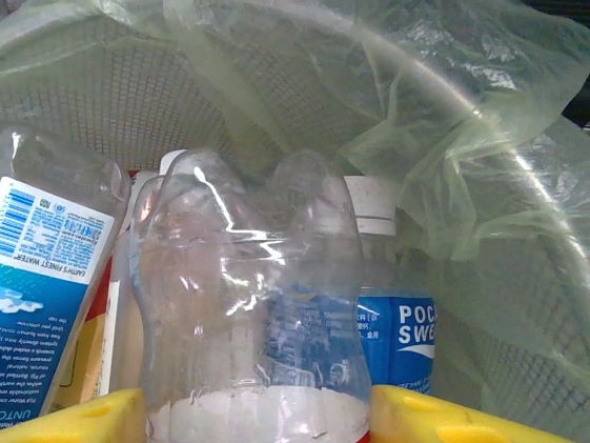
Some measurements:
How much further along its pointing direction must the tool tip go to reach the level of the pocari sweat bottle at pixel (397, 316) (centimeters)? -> The pocari sweat bottle at pixel (397, 316): 3.8 centimeters.
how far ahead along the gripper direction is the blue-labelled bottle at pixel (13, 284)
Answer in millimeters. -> Still 54 millimeters.
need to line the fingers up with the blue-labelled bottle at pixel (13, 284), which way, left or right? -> Left!
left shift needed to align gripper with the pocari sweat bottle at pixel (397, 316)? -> No
